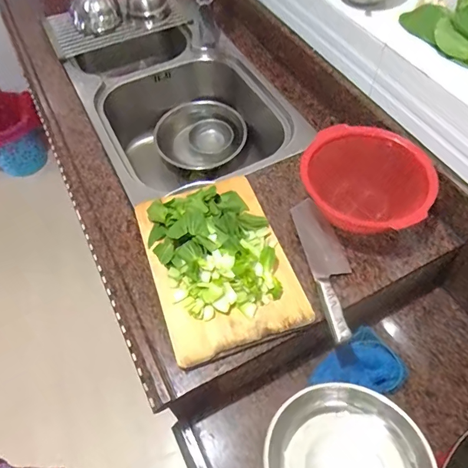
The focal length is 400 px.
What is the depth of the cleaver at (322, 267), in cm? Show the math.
Opposite edges: (304, 199), (350, 338)
True span ~ 24.2 cm
Apparent span = sqrt((350 - 304)**2 + (338 - 199)**2) = 146 px
Distance from the camera = focal length * true span / apparent span = 400 * 24.2 / 146 = 66.3 cm
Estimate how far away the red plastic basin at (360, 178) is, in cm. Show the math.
Opposite edges: (300, 177), (438, 177)
True span ~ 24.2 cm
Apparent span = 438 - 300 = 138 px
Distance from the camera = focal length * true span / apparent span = 400 * 24.2 / 138 = 70.1 cm
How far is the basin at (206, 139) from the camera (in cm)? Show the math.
Opposite edges: (153, 134), (247, 134)
True span ~ 24.4 cm
Apparent span = 247 - 153 = 94 px
Distance from the camera = focal length * true span / apparent span = 400 * 24.4 / 94 = 103.8 cm
